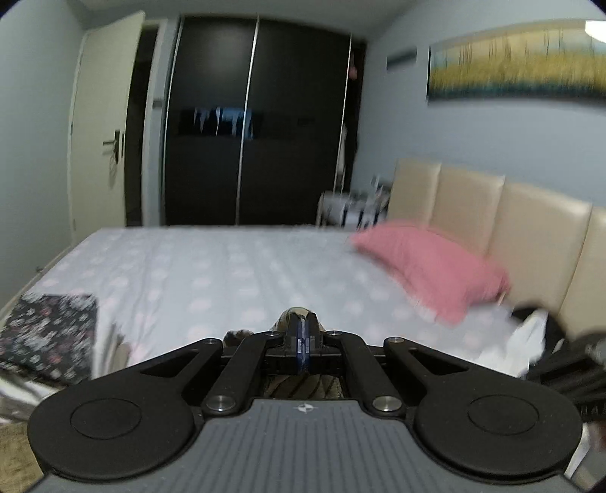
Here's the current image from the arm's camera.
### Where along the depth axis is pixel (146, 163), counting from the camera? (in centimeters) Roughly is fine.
~171 cm.

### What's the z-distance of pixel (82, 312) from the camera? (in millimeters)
~425 mm.

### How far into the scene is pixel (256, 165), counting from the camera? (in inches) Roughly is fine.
~80 in.

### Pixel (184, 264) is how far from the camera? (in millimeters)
~1013 mm.

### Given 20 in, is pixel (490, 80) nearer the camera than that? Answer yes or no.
No.

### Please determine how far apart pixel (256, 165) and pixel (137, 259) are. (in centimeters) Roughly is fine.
~131 cm.

